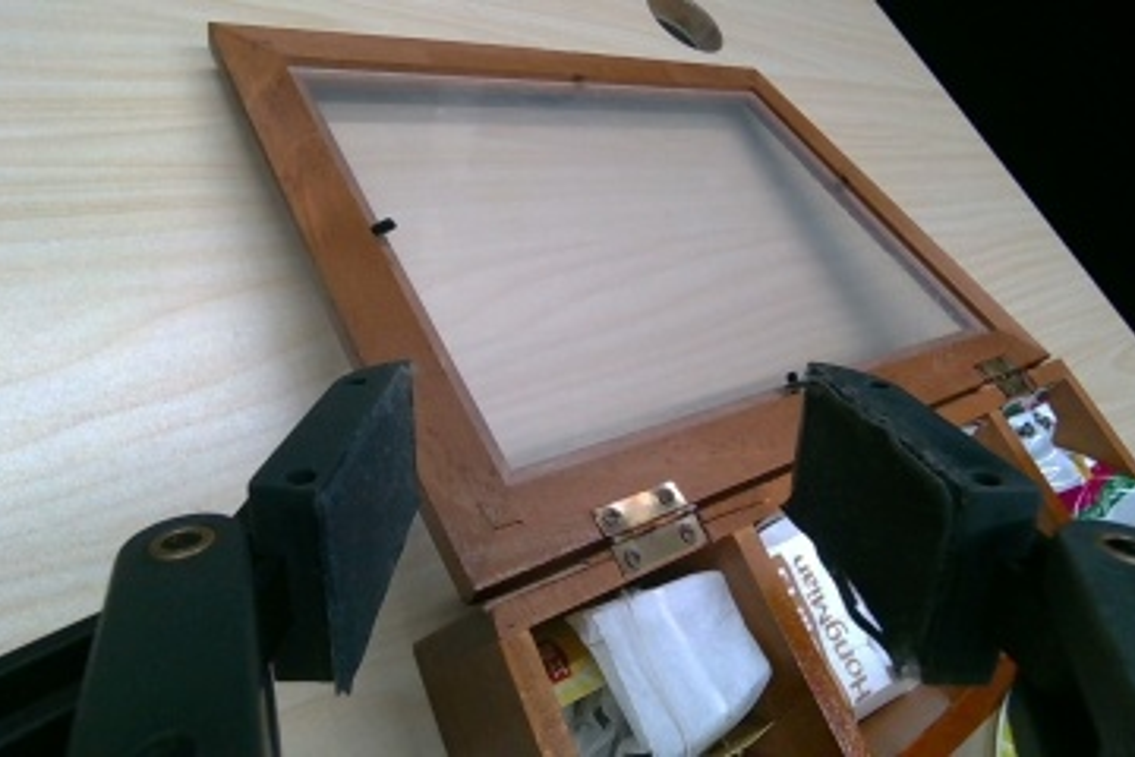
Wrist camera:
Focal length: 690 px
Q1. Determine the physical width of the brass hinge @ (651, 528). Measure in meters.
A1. 0.015

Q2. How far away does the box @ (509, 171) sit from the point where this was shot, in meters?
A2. 0.247

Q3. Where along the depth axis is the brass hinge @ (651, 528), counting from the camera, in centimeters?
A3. 14.7

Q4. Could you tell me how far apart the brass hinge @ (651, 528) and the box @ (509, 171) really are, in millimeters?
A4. 151

